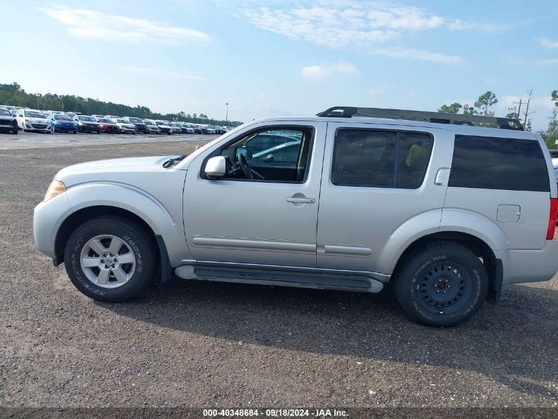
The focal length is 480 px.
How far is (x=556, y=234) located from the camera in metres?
9.18

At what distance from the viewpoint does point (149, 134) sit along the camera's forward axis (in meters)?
54.3

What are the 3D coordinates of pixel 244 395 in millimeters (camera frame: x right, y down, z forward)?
(-233, 1246, 3201)

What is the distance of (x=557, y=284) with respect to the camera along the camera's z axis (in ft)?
19.6

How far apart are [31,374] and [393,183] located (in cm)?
326

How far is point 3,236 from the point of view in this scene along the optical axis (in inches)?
263

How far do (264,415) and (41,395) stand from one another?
1.45 metres

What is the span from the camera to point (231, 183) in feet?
14.5

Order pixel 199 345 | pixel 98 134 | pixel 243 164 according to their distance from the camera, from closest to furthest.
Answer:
1. pixel 199 345
2. pixel 243 164
3. pixel 98 134

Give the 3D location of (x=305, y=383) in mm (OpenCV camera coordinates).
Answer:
(185, 1235, 3389)

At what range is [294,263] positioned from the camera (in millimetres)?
4453

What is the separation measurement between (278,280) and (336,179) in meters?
1.08

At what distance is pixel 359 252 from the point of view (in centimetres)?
435

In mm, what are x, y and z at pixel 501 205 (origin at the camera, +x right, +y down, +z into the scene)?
(1974, -35, 4236)

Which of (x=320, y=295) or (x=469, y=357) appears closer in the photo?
(x=469, y=357)

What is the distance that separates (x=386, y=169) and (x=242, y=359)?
210cm

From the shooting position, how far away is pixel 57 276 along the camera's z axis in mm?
5237

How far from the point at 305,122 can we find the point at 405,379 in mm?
2402

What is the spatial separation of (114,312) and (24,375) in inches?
45.9

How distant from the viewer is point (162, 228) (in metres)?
4.44

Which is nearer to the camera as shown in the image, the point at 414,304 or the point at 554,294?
the point at 414,304

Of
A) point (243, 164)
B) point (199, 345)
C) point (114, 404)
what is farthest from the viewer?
point (243, 164)
